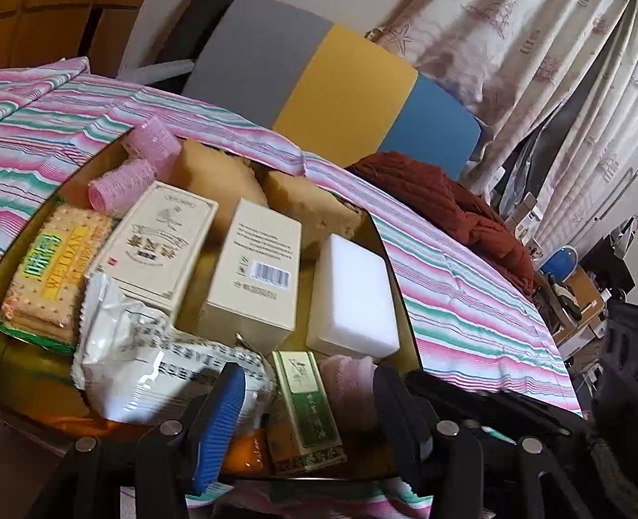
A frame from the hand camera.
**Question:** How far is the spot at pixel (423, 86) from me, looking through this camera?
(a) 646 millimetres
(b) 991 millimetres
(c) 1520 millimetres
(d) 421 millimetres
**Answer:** b

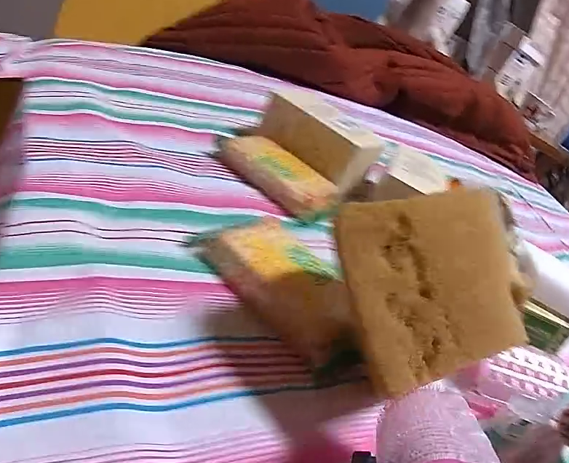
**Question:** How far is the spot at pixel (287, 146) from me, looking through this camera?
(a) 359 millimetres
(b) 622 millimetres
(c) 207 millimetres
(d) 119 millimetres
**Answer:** a

